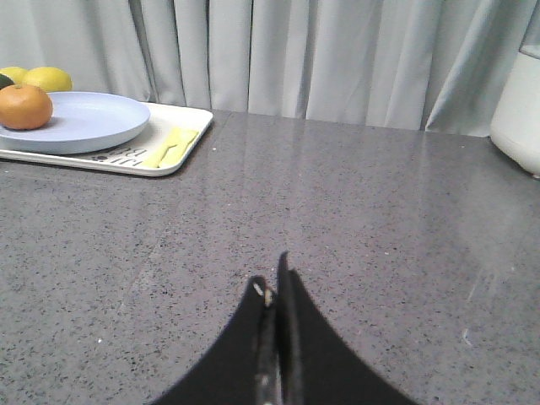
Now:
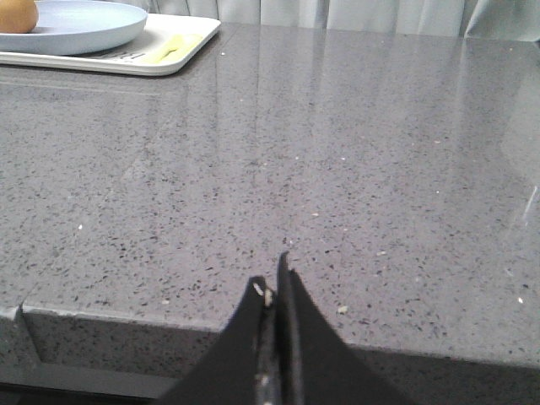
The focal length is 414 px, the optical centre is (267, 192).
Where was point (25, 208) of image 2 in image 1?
[54, 322]
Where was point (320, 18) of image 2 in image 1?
[300, 109]
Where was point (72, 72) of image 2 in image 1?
[83, 170]
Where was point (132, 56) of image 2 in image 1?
[135, 153]
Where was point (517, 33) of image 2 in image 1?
[471, 128]
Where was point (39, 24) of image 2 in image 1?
[53, 116]
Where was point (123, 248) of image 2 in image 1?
[133, 362]
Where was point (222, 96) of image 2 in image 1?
[212, 199]
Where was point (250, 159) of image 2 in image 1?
[234, 270]
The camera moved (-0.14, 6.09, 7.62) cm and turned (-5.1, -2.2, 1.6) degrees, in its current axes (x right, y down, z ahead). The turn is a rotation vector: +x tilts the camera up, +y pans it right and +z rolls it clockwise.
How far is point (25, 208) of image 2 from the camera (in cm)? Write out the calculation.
In image 1: (54, 322)
Lens distortion: small
Corrected for the turn = (54, 322) rotated by (5.1, 2.2, -1.6) degrees = (81, 286)
Disparity in y = 286 − 208 = 78 px
Pixels from centre = 286 − 192 = 94 px
Depth = (focal length × move down − pixels from centre × move ahead) ÷ disparity = (414 × 6.09 − 94 × 7.62) ÷ 78 = (2521.26 − 716.28) ÷ 78 = 1804.98 ÷ 78 = 23.1 cm
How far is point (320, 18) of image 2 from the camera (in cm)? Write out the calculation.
In image 1: (300, 109)
Lens distortion: small
Corrected for the turn = (300, 109) rotated by (5.1, 2.2, -1.6) degrees = (314, 68)
Disparity in y = 68 − 18 = 50 px
Pixels from centre = 68 − 192 = -124 px
Depth = (focal length × move down − pixels from centre × move ahead) ÷ disparity = (414 × 6.09 − (-124) × 7.62) ÷ 50 = (2521.26 − (-944.88)) ÷ 50 = 3466.14 ÷ 50 = 69.3 cm
